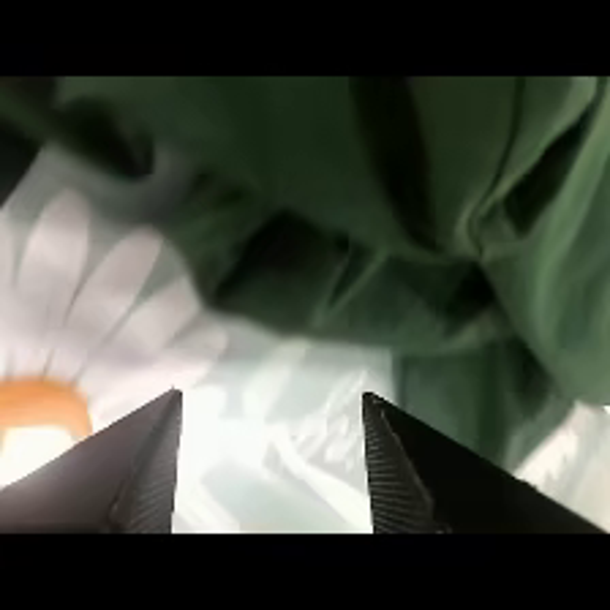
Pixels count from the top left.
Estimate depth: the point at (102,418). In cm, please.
16.8 cm.

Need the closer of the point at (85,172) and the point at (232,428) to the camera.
The point at (85,172).

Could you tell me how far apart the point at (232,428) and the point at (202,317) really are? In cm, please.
4.2 cm.

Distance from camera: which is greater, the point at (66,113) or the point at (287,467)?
The point at (287,467).

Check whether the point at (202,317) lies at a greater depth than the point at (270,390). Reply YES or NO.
NO.

